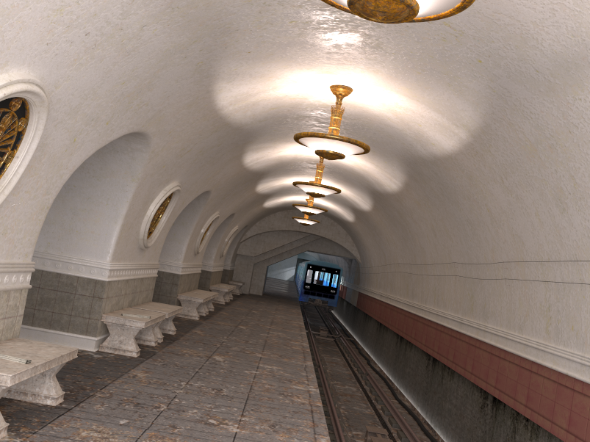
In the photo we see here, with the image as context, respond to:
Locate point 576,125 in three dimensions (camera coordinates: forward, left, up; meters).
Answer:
(5.65, -2.45, 0.83)

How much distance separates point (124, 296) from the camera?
398 inches

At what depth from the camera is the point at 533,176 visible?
7090mm

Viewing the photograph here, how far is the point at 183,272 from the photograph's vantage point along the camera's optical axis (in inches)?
603

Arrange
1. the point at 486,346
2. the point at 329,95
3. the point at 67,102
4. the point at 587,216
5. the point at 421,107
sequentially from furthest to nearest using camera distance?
the point at 486,346
the point at 329,95
the point at 421,107
the point at 587,216
the point at 67,102

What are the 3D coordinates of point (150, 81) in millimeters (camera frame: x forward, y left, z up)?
(6434, 1419, 1372)

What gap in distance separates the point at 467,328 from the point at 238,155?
16.9ft

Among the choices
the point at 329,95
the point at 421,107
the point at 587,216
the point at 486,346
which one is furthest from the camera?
the point at 486,346

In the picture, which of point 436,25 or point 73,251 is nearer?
point 436,25

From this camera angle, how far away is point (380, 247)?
20.6 metres

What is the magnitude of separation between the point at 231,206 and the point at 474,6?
1327cm

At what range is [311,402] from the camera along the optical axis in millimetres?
7979

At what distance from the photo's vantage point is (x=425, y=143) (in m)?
9.43

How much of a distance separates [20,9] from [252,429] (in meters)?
4.18

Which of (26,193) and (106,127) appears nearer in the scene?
(26,193)

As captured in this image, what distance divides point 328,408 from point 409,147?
5243 millimetres

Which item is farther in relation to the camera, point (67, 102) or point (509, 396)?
point (509, 396)

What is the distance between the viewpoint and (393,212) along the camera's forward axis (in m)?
15.6

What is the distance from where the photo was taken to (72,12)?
14.7 feet

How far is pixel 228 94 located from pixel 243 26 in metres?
2.08

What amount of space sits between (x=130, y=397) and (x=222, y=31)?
12.4 ft

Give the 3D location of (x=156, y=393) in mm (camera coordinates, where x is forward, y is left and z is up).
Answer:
(7086, 1511, -1876)

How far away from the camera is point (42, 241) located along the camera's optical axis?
9027mm
